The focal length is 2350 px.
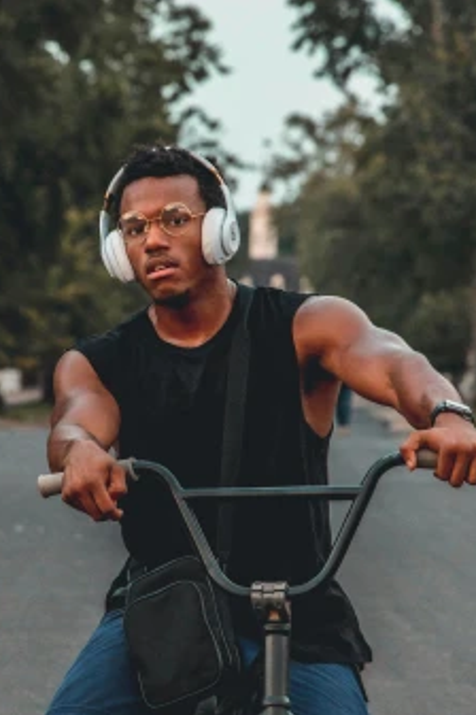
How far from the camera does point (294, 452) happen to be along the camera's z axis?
4.50 metres

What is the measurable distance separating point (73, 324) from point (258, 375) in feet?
210

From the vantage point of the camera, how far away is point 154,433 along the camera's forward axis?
450cm

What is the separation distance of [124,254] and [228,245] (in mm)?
223

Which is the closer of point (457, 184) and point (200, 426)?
point (200, 426)

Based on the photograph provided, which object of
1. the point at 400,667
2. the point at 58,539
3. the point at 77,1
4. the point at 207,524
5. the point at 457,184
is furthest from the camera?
the point at 457,184

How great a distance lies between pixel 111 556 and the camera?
48.1 feet

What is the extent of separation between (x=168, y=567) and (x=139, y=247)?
653 mm

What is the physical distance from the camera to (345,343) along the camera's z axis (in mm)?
4469

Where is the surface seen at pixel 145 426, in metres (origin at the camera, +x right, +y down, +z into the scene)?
(-0.18, 0.13, 4.51)

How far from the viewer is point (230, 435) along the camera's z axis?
4.43 metres

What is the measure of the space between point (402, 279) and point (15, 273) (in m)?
18.5

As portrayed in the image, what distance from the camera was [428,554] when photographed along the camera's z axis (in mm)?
15598

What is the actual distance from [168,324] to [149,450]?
261 millimetres

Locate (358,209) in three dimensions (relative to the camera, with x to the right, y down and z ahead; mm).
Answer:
(3748, -4610, 73826)

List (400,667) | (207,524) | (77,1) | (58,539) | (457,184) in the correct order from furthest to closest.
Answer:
(457,184) → (77,1) → (58,539) → (400,667) → (207,524)

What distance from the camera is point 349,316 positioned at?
452cm

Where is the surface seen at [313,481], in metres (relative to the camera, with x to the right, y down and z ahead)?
(0.15, 0.24, 4.54)

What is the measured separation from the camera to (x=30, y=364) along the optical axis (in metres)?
66.5

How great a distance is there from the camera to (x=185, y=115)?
66.4m

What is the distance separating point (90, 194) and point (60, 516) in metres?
37.1

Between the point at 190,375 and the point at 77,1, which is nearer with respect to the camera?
the point at 190,375

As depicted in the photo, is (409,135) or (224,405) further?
(409,135)
